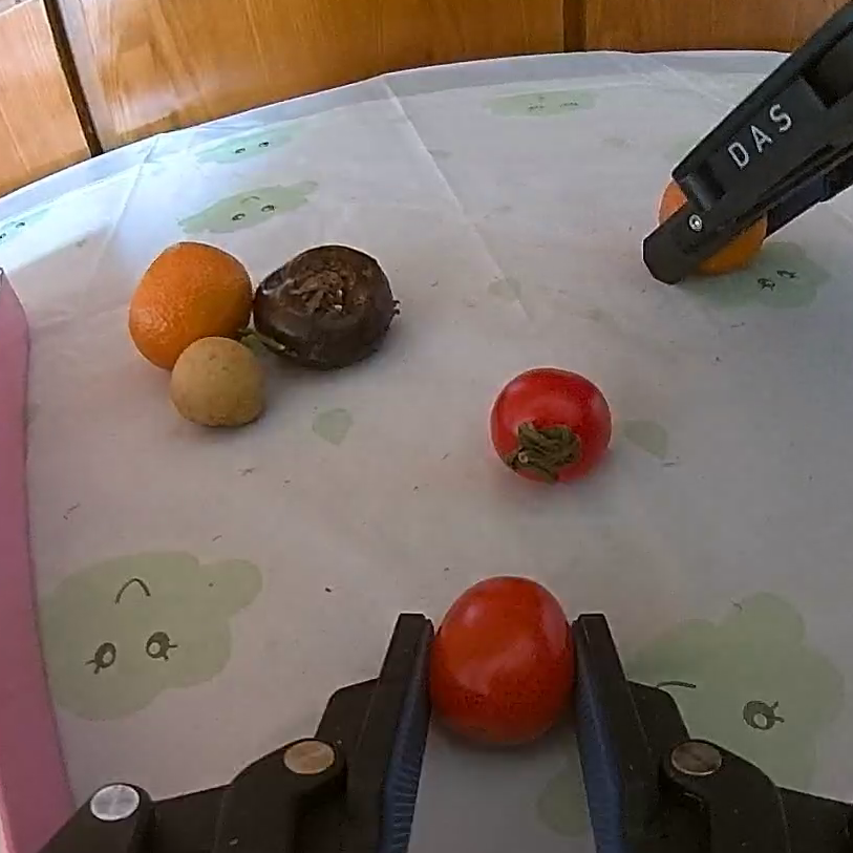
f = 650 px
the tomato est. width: 2.4 cm.
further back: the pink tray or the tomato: The pink tray.
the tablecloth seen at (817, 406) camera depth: 16.9 cm.
